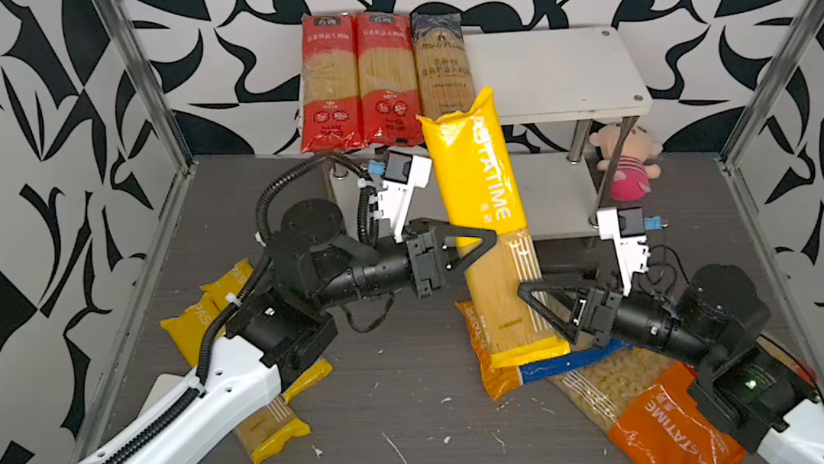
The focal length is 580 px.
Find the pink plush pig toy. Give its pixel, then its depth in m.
(638, 169), 1.147 m
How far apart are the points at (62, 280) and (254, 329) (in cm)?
54.5
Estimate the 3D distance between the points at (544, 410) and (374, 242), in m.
0.471
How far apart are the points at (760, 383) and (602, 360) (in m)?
0.361
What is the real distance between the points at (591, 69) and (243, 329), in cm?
63.2
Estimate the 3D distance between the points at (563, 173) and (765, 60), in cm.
44.2
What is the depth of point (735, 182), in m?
1.269
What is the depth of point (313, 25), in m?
0.899
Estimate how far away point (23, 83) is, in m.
0.798
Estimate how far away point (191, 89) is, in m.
1.163
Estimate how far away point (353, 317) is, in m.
0.629
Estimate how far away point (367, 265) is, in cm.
57.8
